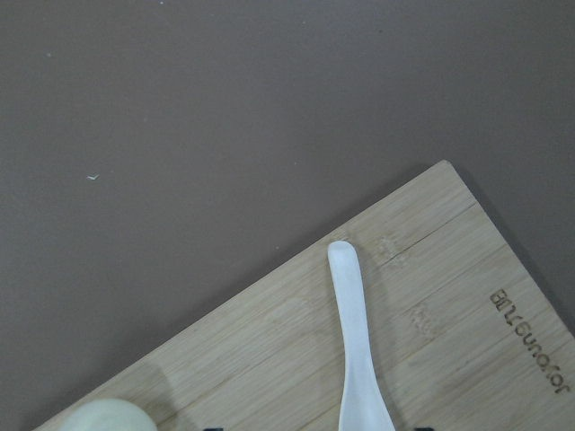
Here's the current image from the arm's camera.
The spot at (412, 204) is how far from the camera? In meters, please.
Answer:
0.259
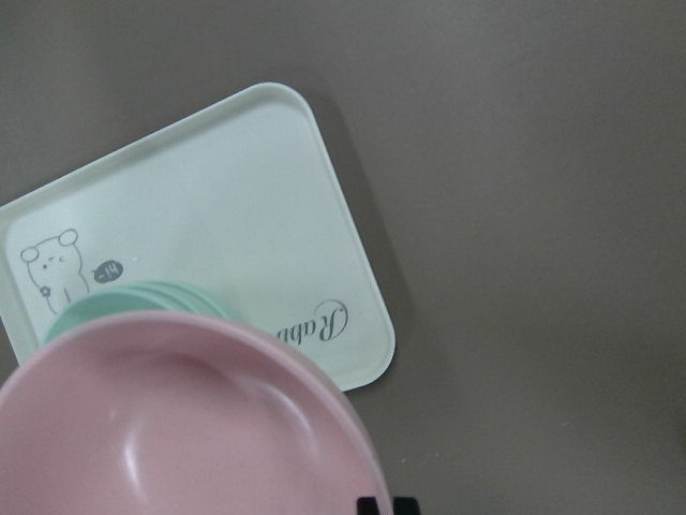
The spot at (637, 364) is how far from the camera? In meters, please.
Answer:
0.314
